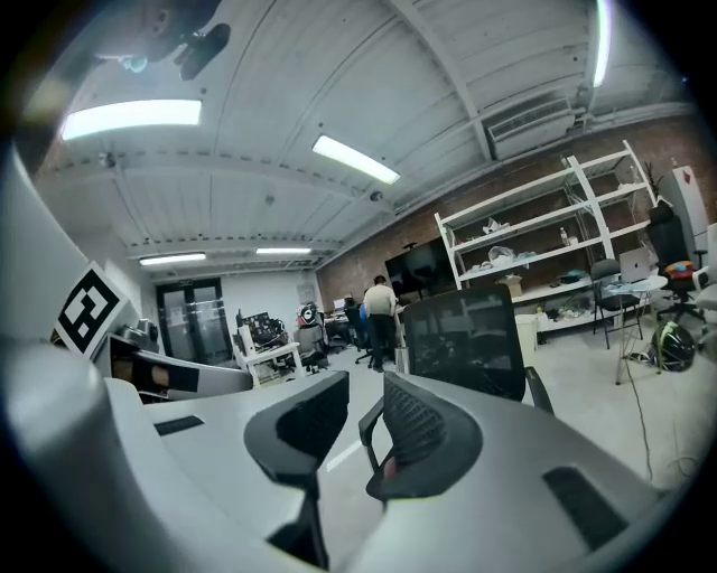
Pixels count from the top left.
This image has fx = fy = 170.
**Question:** Could you estimate how far the spot at (245, 242) is from the camera (feet)? Digits only.
**Answer:** 10.6

**Question:** Could you estimate how far the spot at (360, 285) is from the camera (feet)? Digits only.
**Answer:** 15.0

**Question:** Could you estimate how far the spot at (491, 227) is from the camera (feet)? Digits only.
**Answer:** 6.6

**Question:** Could you estimate how far the spot at (216, 242) is from the camera (feet)? Digits only.
**Answer:** 9.2

